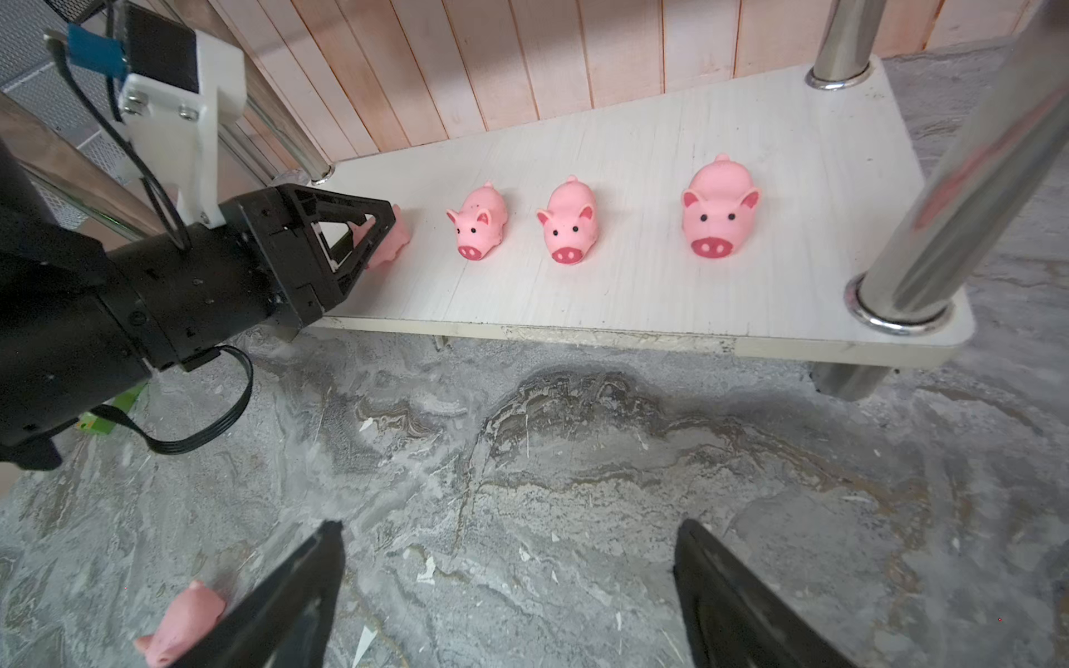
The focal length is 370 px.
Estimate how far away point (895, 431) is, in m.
0.18
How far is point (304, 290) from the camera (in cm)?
20.0
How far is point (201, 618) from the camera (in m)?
0.24
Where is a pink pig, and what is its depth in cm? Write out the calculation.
Location: (721, 198)
Edges: (688, 188), (751, 231)
Span in pixels = √((751 − 688)² + (231 − 188)²) = 76 px
Real span ≈ 3.6 cm
Depth = focal length × real span / span in pixels = 370 × 3.6 / 76 = 17.5 cm
